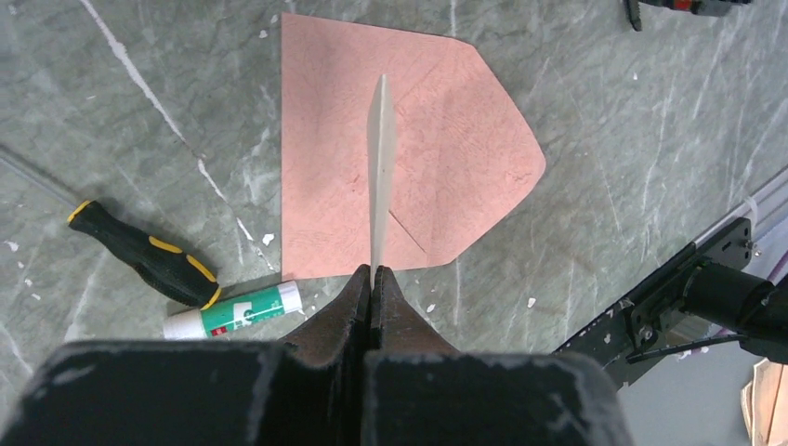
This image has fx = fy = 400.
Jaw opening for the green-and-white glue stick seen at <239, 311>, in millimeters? 19 mm.
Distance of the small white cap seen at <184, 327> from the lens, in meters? 0.237 m.
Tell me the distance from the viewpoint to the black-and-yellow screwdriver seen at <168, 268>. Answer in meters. 0.220 m.
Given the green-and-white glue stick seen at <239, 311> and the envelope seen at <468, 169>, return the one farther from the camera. The envelope.
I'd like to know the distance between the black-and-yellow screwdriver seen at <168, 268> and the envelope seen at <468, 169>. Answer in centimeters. 21.0 cm.
